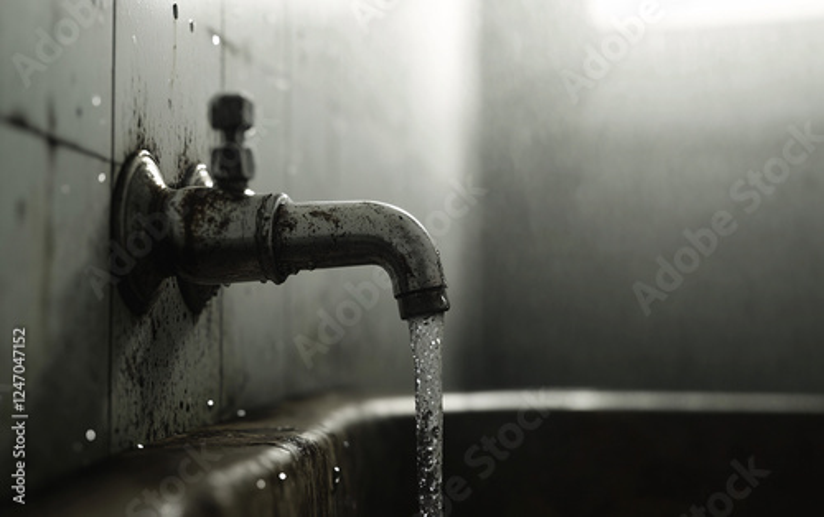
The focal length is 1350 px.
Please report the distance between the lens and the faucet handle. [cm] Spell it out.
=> fifty-seven centimetres
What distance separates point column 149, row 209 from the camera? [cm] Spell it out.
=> fifty-seven centimetres
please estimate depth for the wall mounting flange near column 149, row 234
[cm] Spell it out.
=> fifty-six centimetres
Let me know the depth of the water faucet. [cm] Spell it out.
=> fifty-six centimetres
